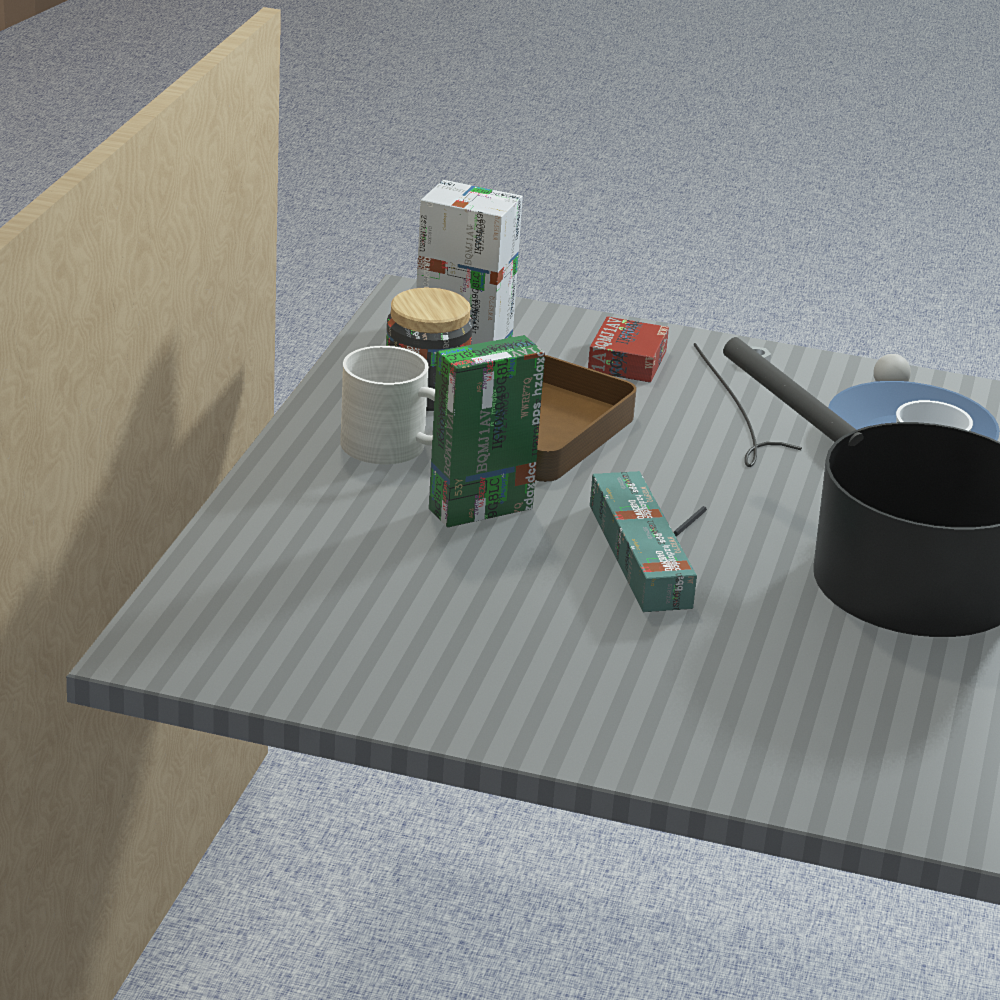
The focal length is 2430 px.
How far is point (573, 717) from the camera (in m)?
2.04
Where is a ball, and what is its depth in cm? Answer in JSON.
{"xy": [892, 368], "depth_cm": 258.9}
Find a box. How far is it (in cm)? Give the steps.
Position in the image: (485, 430)
Edges: (481, 519), (491, 341)
Span in pixels = √((491 - 481)² + (519 - 341)²) = 178 px
True span ≈ 17.5 cm
Distance = focal length × true span / span in pixels = 2430 × 17.5 / 178 = 238.9 cm
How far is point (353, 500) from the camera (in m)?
2.34
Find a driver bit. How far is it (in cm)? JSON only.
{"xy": [690, 521], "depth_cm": 233.4}
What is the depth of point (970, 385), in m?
2.64
